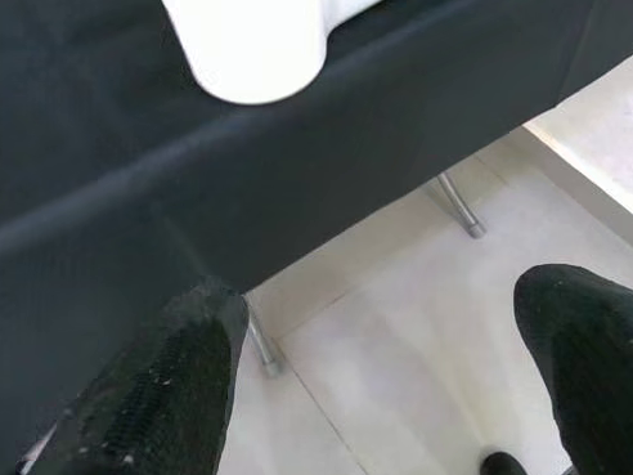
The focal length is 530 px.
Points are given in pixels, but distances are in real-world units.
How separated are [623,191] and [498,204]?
23.7 centimetres

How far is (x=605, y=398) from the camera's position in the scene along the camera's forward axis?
7.0cm

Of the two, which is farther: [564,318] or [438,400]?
[438,400]

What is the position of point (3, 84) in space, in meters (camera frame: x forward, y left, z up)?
(0.207, 0.120, 0.059)

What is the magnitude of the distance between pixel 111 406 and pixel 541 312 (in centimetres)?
6.9

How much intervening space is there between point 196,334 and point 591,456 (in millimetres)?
60

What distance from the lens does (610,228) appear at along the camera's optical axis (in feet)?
3.24

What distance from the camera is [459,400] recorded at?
868 millimetres

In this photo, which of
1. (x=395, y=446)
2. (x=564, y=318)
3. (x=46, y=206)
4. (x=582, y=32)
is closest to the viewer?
(x=564, y=318)

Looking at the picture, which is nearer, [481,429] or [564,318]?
[564,318]

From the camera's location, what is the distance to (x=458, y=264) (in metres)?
1.01

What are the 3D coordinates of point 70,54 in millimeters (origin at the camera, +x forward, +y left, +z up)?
(214, 99, 73)

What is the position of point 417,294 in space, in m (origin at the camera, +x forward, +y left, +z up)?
(0.983, -0.191, -0.107)

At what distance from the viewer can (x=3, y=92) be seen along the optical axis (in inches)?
8.07

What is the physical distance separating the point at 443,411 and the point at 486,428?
0.244ft

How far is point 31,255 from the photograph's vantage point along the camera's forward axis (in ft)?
0.65

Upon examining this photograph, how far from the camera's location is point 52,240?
7.79 inches

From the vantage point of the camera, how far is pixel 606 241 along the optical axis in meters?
0.98

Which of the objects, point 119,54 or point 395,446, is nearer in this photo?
point 119,54

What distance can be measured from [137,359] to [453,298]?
94.5 cm

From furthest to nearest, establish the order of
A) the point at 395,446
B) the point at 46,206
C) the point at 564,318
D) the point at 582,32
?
the point at 395,446, the point at 582,32, the point at 46,206, the point at 564,318

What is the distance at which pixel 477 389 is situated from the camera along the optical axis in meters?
0.88

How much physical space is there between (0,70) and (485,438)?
835 millimetres
